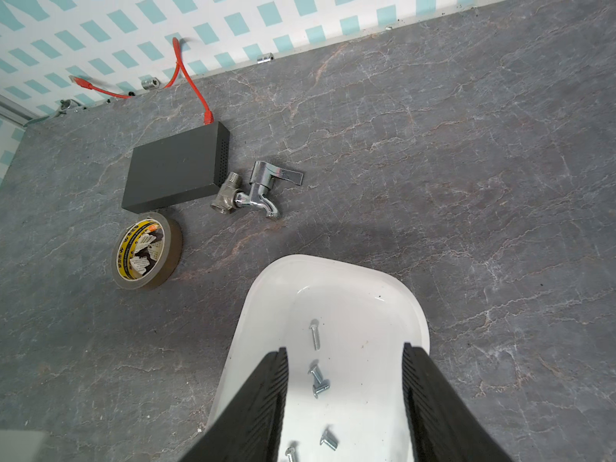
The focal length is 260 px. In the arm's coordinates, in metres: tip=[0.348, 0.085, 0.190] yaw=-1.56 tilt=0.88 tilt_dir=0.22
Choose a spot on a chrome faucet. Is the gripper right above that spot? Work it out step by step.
Chrome faucet: pixel (255, 192)
Spot straight below the gripper: (389, 351)
Offset right in the image ~ -0.157 m
Offset up in the image ~ 0.172 m
Image right, in the arm's axes = (cos(yaw), sin(yaw)) = (cos(-1.56), sin(-1.56)) = (0.011, -1.000)
Image up, in the arm's axes = (-sin(yaw), cos(yaw)) = (1.000, 0.011)
Move = offset right * image right + offset up * image up = -0.157 * (0.011, -1.000) + 0.172 * (1.000, 0.011) = (0.170, 0.159) m
Target = tip + move = (0.348, 0.085) + (0.170, 0.159) = (0.518, 0.244) m
Distance to move = sqrt(0.170**2 + 0.159**2) = 0.233 m
Lined up (within 0.02 m)? 0.233 >= 0.02, so no
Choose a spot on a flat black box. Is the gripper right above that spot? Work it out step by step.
Flat black box: pixel (176, 171)
Spot straight below the gripper: (389, 351)
Offset right in the image ~ -0.293 m
Offset up in the image ~ 0.219 m
Image right, in the arm's axes = (cos(yaw), sin(yaw)) = (cos(-1.56), sin(-1.56)) = (0.011, -1.000)
Image up, in the arm's axes = (-sin(yaw), cos(yaw)) = (1.000, 0.011)
Move = offset right * image right + offset up * image up = -0.293 * (0.011, -1.000) + 0.219 * (1.000, 0.011) = (0.216, 0.295) m
Target = tip + move = (0.348, 0.085) + (0.216, 0.295) = (0.564, 0.380) m
Distance to move = sqrt(0.216**2 + 0.295**2) = 0.366 m
Lined up (within 0.02 m)? 0.366 >= 0.02, so no
